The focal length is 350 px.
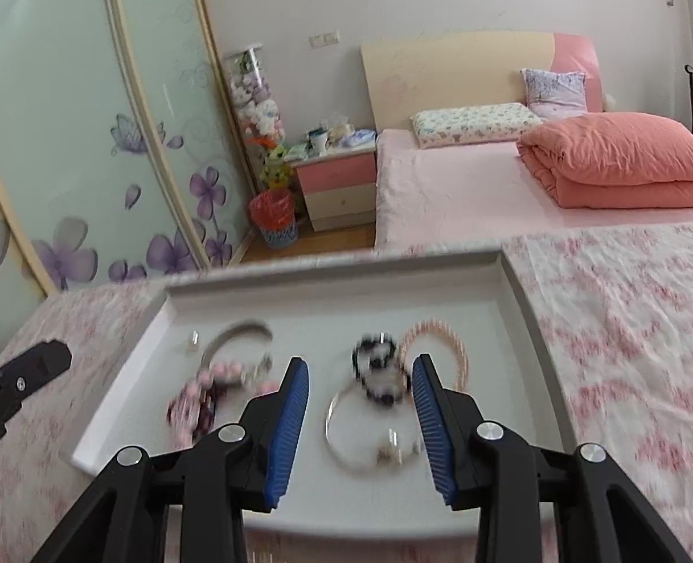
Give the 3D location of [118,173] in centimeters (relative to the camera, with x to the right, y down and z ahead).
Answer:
(-89.2, -41.4, 111.5)

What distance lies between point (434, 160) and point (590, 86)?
4.210 ft

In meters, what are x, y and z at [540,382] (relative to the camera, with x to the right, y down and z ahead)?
(0.111, 0.059, 0.175)

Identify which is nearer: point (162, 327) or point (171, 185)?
point (162, 327)

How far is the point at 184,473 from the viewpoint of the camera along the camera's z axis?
67 mm

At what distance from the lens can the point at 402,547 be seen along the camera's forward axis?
5.19 inches

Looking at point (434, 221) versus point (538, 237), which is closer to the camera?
point (538, 237)

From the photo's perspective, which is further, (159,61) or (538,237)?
(159,61)

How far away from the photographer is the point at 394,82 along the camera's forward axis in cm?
174.6

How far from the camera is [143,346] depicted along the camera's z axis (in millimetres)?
285

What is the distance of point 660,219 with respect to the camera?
2.451 feet

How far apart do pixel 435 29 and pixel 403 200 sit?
1.280 metres

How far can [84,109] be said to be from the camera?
35.37 inches

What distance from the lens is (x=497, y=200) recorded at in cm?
102.8

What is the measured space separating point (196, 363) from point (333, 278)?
0.451ft

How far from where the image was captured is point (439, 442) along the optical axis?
8.0 cm

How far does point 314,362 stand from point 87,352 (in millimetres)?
290
